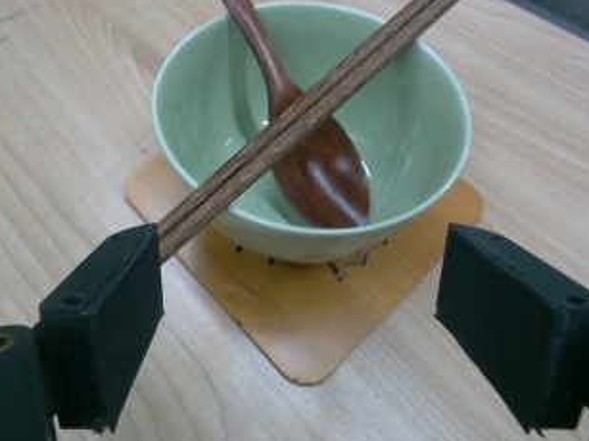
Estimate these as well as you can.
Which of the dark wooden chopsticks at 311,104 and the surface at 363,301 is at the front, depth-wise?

the dark wooden chopsticks at 311,104

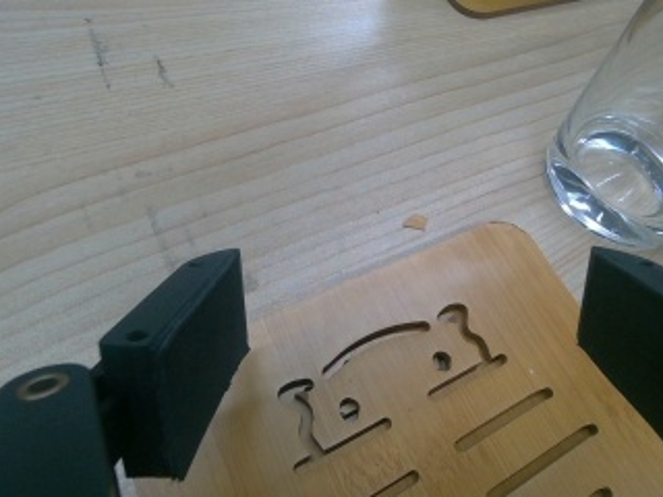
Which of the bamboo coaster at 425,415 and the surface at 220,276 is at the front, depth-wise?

the surface at 220,276

